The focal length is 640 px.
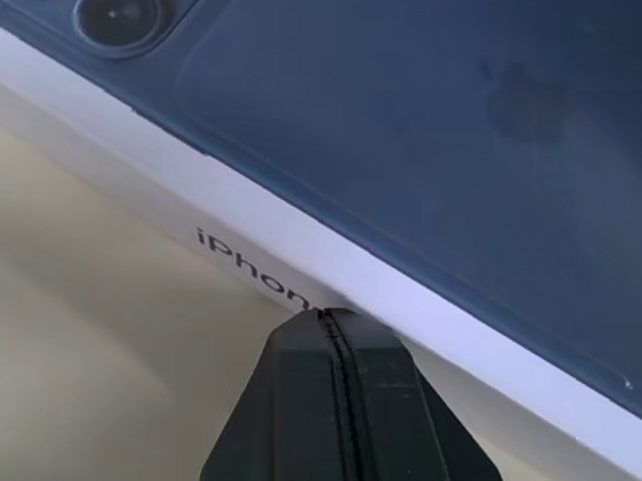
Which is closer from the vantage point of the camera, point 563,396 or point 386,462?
point 386,462

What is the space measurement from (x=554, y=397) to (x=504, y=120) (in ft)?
0.140

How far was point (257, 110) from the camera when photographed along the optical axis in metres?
0.096

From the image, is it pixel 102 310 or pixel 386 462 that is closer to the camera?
pixel 386 462

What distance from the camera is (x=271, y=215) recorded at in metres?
0.088

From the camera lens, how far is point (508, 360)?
0.085m

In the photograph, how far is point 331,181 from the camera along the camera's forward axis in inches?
3.70

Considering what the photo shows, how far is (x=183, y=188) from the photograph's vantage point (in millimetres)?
89

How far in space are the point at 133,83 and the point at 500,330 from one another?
6.4cm

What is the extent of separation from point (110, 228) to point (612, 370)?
8.3 cm

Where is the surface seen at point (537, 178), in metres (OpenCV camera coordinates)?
(0.033, -0.009, 0.100)

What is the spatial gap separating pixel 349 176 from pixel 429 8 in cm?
3.1

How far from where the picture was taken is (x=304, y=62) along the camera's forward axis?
0.100 m

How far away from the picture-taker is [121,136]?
3.55 inches

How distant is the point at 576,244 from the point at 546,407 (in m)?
0.027

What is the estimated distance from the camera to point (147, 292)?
10.7 centimetres

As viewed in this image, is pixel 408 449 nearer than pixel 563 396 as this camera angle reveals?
Yes

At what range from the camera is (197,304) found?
0.107m

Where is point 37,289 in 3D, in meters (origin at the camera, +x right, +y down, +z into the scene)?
(-0.049, 0.009, 0.105)

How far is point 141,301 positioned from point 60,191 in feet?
0.085

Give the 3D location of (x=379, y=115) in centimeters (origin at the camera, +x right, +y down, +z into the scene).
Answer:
(0.9, -1.9, 9.9)
